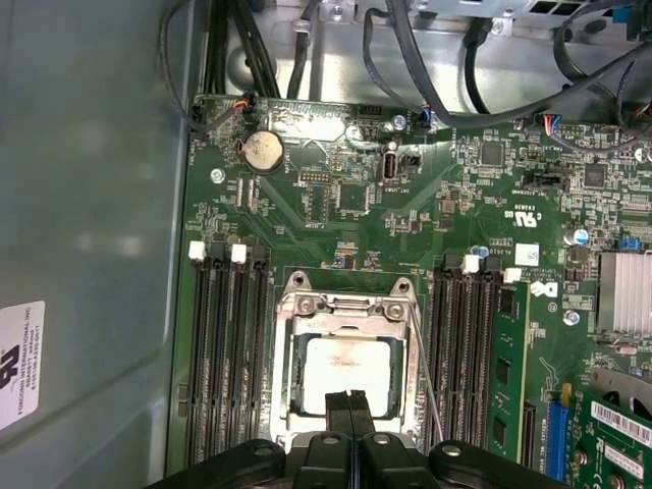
What's the camera depth reading for the motherboard at (408, 203), in mm? No need to be exact. -> 216 mm
Where in the image do you see the cpu, and how far from the camera (in mm)? -> (347, 378), 204 mm
is the point at (483, 225) closer than 300 mm to the camera
(Y/N) -> Y
